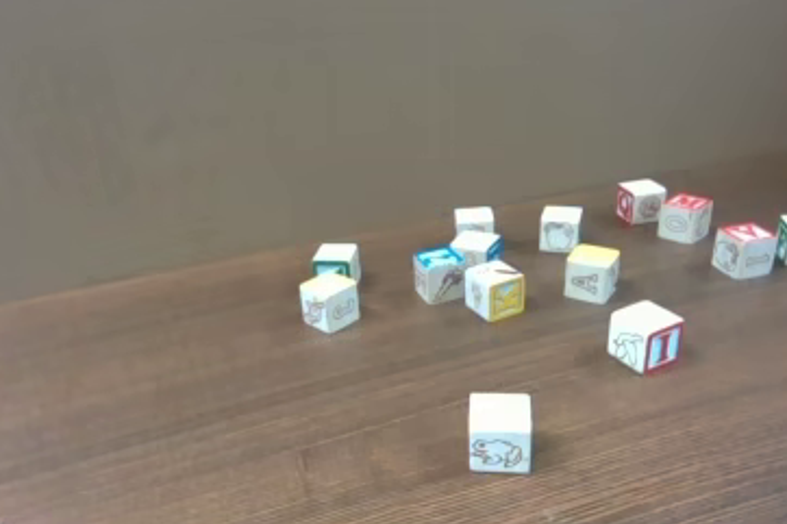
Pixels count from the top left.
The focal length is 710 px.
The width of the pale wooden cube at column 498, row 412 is 3 cm.
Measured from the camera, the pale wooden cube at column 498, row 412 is 36 cm away.
